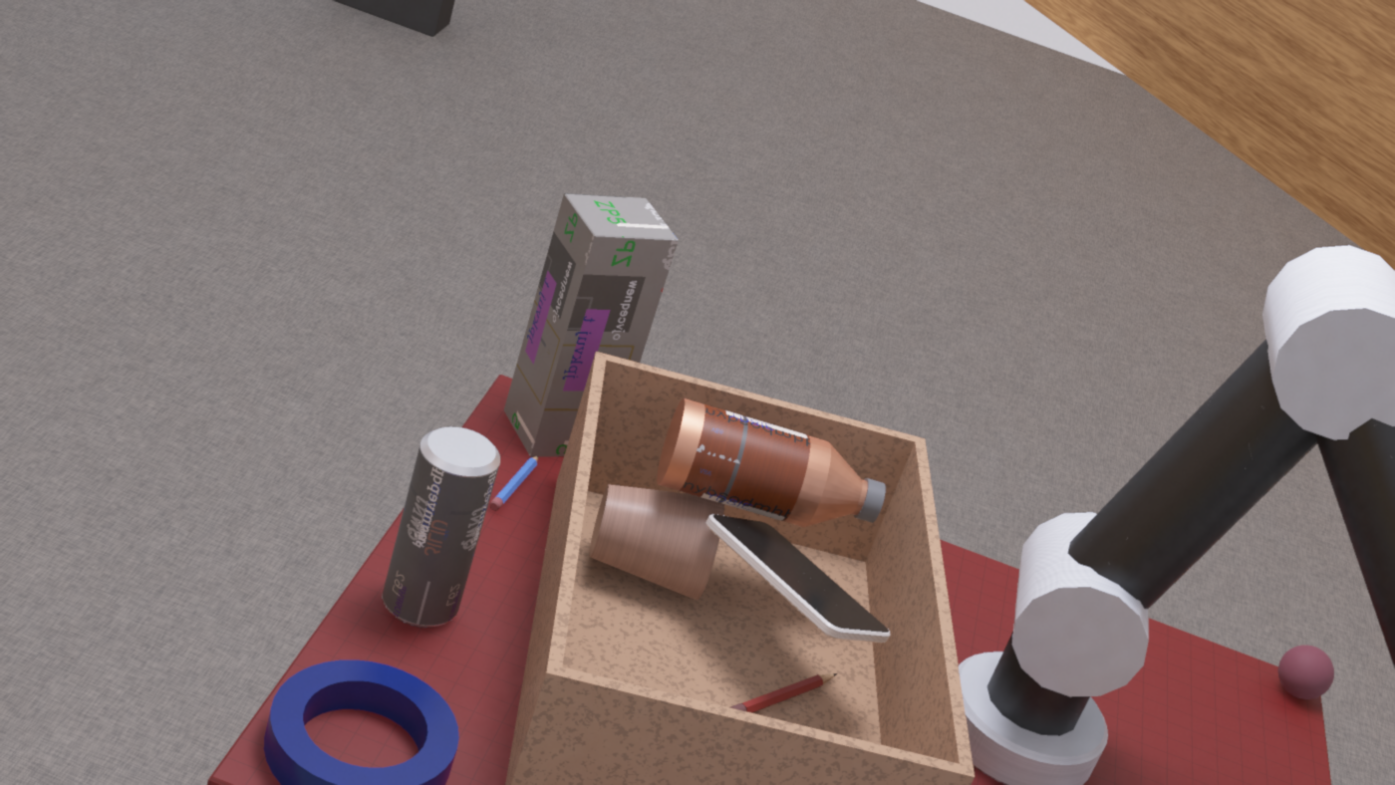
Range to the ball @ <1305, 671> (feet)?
Looking through the camera, the ball @ <1305, 671> is about 4.8 feet away.
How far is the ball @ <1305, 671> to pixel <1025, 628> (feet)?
Taking depth into account, the ball @ <1305, 671> and pixel <1025, 628> are 1.2 feet apart.
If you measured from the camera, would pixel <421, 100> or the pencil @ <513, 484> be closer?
Between the pencil @ <513, 484> and pixel <421, 100>, the nearer to the camera turns out to be the pencil @ <513, 484>.
